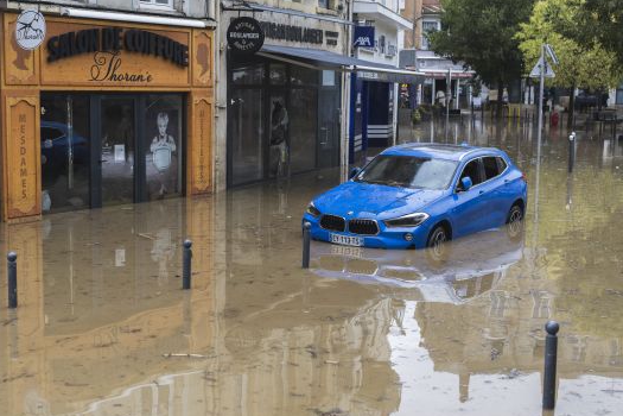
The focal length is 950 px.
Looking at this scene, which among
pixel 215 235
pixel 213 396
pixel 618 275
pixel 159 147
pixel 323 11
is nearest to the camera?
pixel 213 396

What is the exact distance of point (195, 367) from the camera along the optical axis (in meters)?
8.45

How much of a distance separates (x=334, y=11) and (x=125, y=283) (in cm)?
1579

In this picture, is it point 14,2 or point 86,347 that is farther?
point 14,2

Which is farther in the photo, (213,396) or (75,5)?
(75,5)

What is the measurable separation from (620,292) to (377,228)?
3.60 metres

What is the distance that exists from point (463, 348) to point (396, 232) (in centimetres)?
463

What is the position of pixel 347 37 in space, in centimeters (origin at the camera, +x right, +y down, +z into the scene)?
(100, -480, 2687)

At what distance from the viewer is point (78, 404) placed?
7469mm

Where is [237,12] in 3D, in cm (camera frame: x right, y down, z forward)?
(-161, -426, 2078)

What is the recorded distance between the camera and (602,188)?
2272cm

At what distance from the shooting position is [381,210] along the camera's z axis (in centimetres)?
1398

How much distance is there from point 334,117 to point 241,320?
58.0 feet

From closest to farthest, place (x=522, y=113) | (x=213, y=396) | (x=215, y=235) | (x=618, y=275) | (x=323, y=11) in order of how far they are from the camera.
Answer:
(x=213, y=396)
(x=618, y=275)
(x=215, y=235)
(x=323, y=11)
(x=522, y=113)

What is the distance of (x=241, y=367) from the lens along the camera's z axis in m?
8.51

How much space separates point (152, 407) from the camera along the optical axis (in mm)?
7446

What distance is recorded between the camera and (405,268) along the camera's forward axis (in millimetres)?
12947

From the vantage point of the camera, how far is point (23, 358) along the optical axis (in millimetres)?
8633

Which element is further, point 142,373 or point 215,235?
point 215,235

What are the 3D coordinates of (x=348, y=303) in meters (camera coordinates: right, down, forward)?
(0.42, 1.10, 10.92)

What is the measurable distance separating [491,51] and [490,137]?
42.9ft

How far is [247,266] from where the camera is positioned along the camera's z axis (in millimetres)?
12937

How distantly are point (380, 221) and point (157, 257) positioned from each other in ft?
10.7
